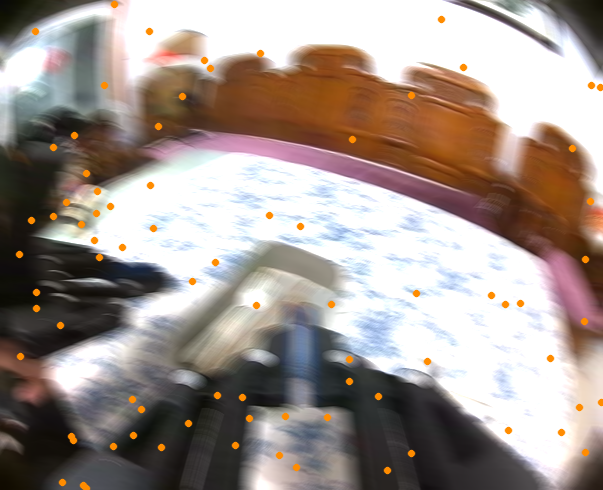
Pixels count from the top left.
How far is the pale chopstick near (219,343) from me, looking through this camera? around 25.1 centimetres
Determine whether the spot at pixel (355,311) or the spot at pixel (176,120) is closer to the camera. the spot at pixel (355,311)
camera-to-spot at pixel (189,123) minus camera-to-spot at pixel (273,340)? around 143.5 centimetres
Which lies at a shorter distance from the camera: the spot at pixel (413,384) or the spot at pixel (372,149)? the spot at pixel (413,384)
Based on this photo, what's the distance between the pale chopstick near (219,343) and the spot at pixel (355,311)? around 18.1 centimetres
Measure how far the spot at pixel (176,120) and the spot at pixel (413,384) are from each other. around 201.3 centimetres
